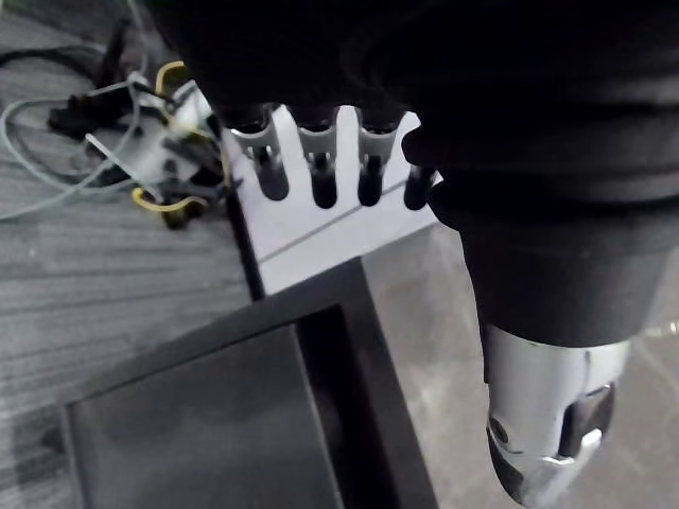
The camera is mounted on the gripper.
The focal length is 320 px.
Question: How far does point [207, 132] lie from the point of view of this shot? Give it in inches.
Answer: 32.9in

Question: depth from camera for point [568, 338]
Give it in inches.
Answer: 2.1in

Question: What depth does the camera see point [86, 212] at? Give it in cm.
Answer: 63.8cm

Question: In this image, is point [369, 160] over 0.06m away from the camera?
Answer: yes

